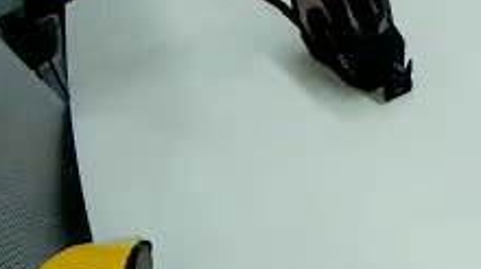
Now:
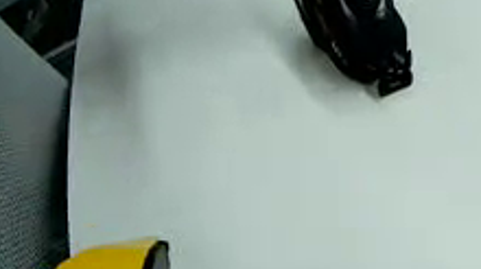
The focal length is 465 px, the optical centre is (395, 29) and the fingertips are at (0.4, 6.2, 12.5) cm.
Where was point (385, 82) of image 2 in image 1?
[390, 89]
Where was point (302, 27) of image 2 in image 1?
[302, 44]
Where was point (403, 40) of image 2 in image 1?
[401, 52]
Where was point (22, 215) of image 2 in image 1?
[34, 225]
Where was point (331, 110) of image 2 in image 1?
[336, 117]
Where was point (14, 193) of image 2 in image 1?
[23, 204]
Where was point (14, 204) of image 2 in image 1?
[24, 215]
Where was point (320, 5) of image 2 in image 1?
[328, 22]
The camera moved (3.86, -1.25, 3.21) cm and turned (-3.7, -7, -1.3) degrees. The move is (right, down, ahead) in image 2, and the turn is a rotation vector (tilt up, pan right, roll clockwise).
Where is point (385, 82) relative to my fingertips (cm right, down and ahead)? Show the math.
Match in image 1: (390, 89)
Lens distortion: small
Corrected for the turn = (390, 89) rotated by (3.7, 7, 1.3) degrees = (446, 59)
Disparity in x = 446 - 385 = 61 px
Pixels from centre = 446 - 395 = 51 px
Depth = (focal length * move right - pixels from centre * move ahead) / disparity = (465 * 3.86 - 51 * 3.21) / 61 = (1794.9 - 163.71) / 61 = 1631.19 / 61 = 26.7 cm
Right of the camera = (x - centre x) * depth / focal length = (385 - 395) * 26.7 / 465 = -0.6 cm
Down from the camera = (y - centre y) * depth / focal length = (82 - 29) * 26.7 / 465 = 3.0 cm
Offset = (right, down, depth) - fingertips = (-0.6, 3.0, 26.7) - (0.4, 6.2, 12.5) = (-1.0, -3.2, 14.2) cm
If I closed now, would that point be between the fingertips? no
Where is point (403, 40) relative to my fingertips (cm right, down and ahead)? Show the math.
Match in image 1: (401, 52)
Lens distortion: small
Corrected for the turn = (401, 52) rotated by (3.7, 7, 1.3) degrees = (458, 23)
Disparity in x = 458 - 403 = 55 px
Pixels from centre = 458 - 395 = 63 px
Depth = (focal length * move right - pixels from centre * move ahead) / disparity = (465 * 3.86 - 63 * 3.21) / 55 = (1794.9 - 202.23) / 55 = 1592.67 / 55 = 29.0 cm
Right of the camera = (x - centre x) * depth / focal length = (403 - 395) * 29.0 / 465 = 0.5 cm
Down from the camera = (y - centre y) * depth / focal length = (40 - 29) * 29.0 / 465 = 0.7 cm
Offset = (right, down, depth) - fingertips = (0.5, 0.7, 29.0) - (0.4, 6.2, 12.5) = (0.1, -5.5, 16.5) cm
If I closed now, would that point be between the fingertips? no
